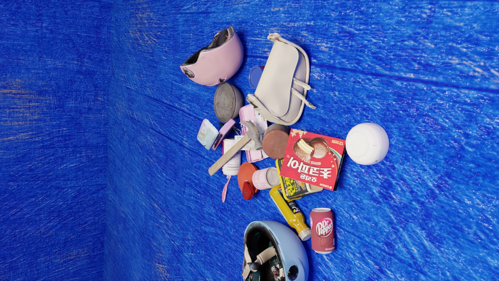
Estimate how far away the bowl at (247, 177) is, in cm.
126.8
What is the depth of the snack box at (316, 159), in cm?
95.9
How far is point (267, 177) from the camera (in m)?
1.139
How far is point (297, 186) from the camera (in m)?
1.009
